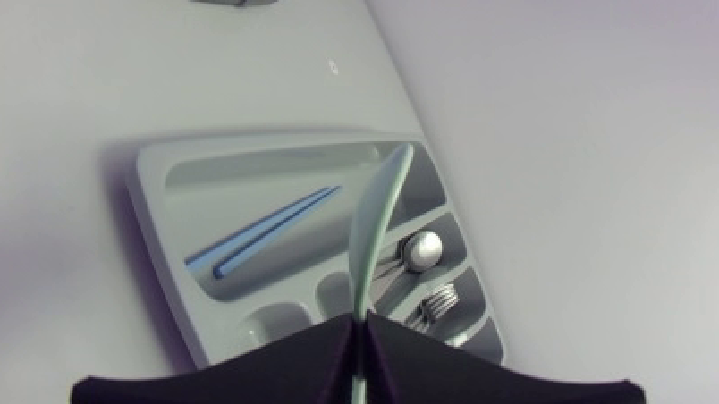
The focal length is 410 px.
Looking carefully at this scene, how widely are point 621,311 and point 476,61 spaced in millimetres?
502

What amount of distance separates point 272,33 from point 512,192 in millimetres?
466

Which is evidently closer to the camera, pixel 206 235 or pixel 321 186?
pixel 206 235

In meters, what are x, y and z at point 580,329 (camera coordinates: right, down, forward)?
(0.383, 0.219, 0.607)

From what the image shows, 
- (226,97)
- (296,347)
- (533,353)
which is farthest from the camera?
(533,353)

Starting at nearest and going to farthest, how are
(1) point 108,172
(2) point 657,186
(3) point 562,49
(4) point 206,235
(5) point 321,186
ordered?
1. (1) point 108,172
2. (4) point 206,235
3. (5) point 321,186
4. (2) point 657,186
5. (3) point 562,49

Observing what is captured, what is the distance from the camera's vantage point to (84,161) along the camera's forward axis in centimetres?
17.0

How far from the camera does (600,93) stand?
568 millimetres

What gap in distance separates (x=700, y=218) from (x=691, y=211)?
22 millimetres

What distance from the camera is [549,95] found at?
1.997 feet

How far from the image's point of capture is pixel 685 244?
0.512 meters

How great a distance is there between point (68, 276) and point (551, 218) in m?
0.656

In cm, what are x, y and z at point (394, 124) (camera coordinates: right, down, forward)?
(5.0, -11.3, 58.2)

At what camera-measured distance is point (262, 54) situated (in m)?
0.349

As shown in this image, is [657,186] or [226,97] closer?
[226,97]

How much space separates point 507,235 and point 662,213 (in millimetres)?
279

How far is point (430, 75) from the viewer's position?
702 mm

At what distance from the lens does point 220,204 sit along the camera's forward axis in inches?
9.46

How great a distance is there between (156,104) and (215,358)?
15.6cm

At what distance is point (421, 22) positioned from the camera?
0.700m

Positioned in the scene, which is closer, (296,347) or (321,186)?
(296,347)

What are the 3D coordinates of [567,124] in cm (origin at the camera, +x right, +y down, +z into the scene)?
(34.1, -13.0, 59.9)

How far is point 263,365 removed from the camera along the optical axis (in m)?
0.062
